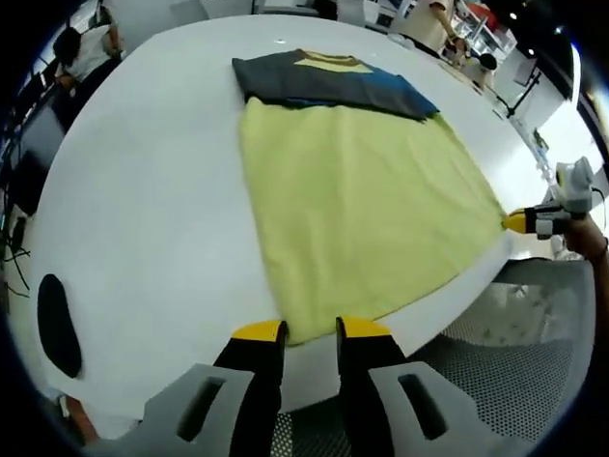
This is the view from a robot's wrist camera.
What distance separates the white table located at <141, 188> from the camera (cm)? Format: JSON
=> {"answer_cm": 13.9}
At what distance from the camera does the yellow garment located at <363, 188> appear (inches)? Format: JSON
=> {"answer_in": 6.8}
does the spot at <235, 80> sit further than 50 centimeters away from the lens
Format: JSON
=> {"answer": false}
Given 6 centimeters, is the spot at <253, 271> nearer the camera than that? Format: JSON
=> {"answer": false}
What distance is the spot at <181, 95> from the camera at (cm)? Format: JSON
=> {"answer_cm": 19.6}
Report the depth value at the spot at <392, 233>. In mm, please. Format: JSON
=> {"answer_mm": 161}
